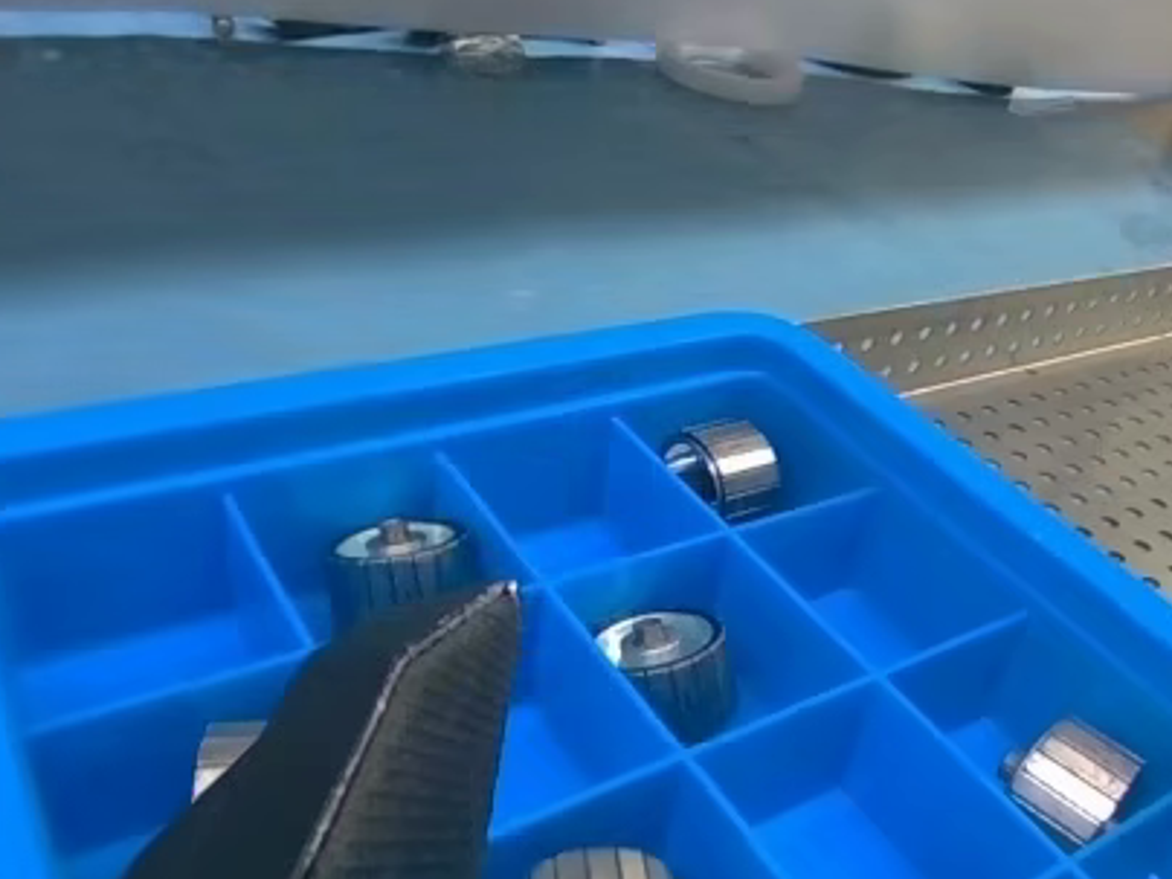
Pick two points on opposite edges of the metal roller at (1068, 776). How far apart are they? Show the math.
Physical span ~ 2.1 cm
Edges: (1028, 749), (1117, 809)
Span in the image = sqrt((1117 - 1028)**2 + (809 - 749)**2) = 107 px
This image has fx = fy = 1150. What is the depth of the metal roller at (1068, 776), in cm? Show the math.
Distance = focal length * physical span / span in the image = 1150 * 2.1 / 107 = 22.6 cm
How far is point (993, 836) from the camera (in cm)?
22.5
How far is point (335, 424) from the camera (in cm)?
25.6
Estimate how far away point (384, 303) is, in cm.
39.0
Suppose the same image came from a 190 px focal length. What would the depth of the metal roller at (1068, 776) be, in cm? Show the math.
Distance = focal length * physical span / span in the image = 190 * 2.1 / 107 = 3.7 cm
